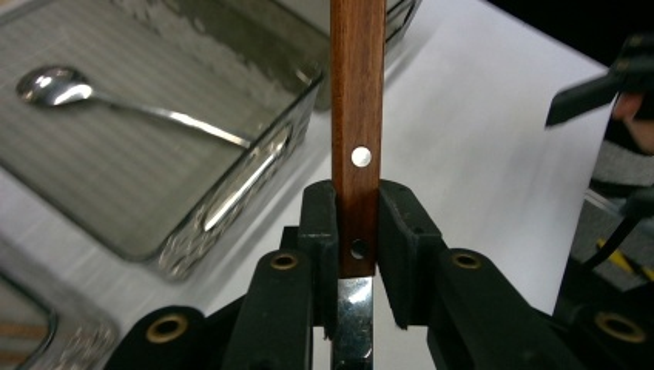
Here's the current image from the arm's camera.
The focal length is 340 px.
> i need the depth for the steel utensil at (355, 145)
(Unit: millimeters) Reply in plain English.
Relative to the camera, the steel utensil at (355, 145) sits at a depth of 86 mm.
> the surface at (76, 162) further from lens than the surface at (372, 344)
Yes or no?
Yes
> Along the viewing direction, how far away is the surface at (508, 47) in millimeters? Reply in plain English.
The distance from the camera to the surface at (508, 47) is 379 mm.
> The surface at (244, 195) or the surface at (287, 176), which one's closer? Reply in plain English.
In the comparison between the surface at (287, 176) and the surface at (244, 195), the closer to the camera is the surface at (244, 195).
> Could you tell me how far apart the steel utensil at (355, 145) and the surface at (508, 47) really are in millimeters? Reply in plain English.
The distance of the steel utensil at (355, 145) from the surface at (508, 47) is about 384 mm.
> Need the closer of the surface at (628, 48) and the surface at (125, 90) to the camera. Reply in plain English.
Comparing the surface at (628, 48) with the surface at (125, 90), the nearer to the camera is the surface at (628, 48).
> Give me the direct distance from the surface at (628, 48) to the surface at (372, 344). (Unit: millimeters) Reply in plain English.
The segment joining the surface at (628, 48) and the surface at (372, 344) has a length of 241 mm.
